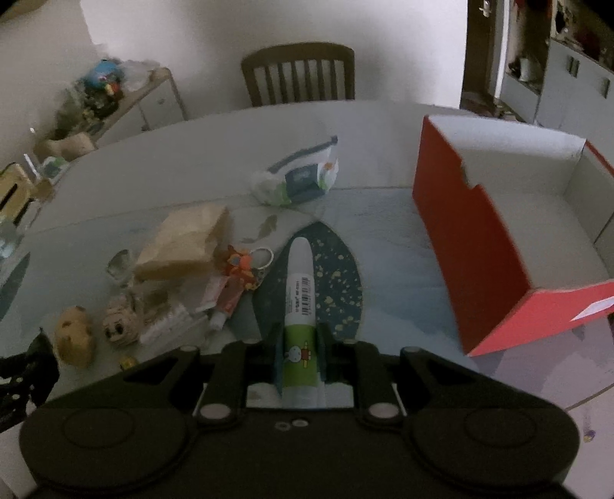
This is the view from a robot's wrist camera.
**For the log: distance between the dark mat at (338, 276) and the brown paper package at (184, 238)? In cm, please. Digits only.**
16

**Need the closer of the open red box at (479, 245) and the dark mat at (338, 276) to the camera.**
open red box

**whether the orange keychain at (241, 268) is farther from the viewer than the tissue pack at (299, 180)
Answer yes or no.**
No.

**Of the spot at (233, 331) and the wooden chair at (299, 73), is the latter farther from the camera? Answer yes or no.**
Yes.

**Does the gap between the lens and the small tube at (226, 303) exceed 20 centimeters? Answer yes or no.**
Yes.

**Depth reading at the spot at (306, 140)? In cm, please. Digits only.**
43

